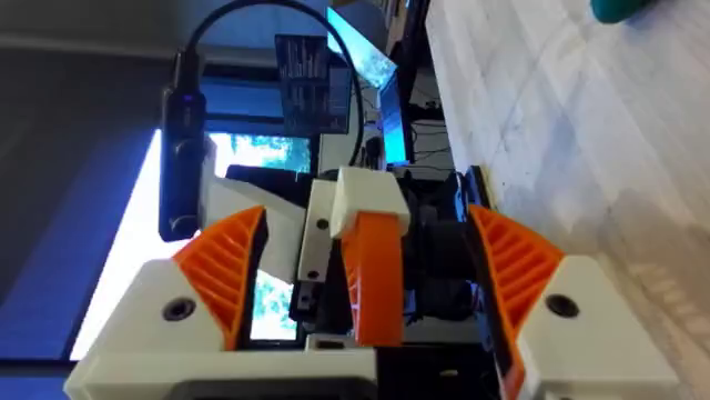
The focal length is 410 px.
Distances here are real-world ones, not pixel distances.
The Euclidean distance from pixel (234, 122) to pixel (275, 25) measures 0.84 m.
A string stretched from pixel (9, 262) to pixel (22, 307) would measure 0.29 m.
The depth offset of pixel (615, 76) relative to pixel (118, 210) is -2.21 m.
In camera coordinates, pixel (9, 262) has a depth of 2.17 m.
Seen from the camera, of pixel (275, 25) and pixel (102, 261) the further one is pixel (275, 25).
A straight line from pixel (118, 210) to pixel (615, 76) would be 2.75 m long.
